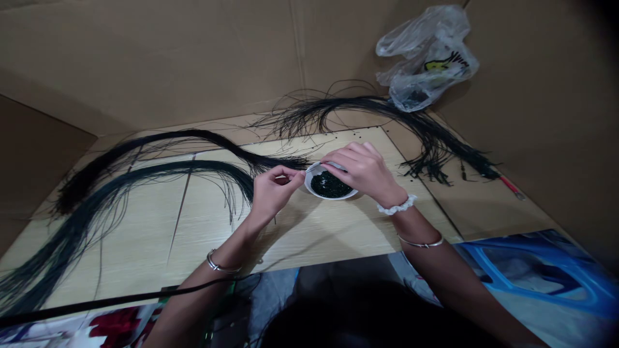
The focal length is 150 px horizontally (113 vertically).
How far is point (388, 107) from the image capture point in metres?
0.48

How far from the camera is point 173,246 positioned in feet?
1.00

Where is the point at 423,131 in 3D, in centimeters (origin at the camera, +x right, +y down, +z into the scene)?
(31.4, -15.8, 41.2)

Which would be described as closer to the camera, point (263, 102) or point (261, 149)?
point (261, 149)

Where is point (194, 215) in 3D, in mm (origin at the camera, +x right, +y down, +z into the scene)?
(-254, 120, 338)

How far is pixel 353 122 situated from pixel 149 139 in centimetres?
63.0

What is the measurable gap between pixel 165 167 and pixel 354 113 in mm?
588

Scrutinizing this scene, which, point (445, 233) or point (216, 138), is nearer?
point (445, 233)

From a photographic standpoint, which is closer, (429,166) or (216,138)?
(429,166)

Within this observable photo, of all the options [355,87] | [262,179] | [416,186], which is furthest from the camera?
[355,87]

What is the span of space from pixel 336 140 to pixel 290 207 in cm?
26.8

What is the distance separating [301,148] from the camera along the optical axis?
418 mm

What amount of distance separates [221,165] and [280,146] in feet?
0.56

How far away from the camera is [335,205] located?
0.32 m

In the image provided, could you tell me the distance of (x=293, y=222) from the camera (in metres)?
0.31

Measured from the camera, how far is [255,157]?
0.39 meters

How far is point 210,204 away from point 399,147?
49.8 centimetres

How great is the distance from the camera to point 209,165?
406 millimetres

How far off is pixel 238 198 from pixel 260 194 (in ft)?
0.50

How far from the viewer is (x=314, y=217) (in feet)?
1.02

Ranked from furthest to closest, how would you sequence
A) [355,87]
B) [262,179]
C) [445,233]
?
[355,87] → [445,233] → [262,179]

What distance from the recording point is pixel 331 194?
0.31 metres

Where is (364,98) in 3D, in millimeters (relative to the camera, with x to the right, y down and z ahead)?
(190, -342, 510)
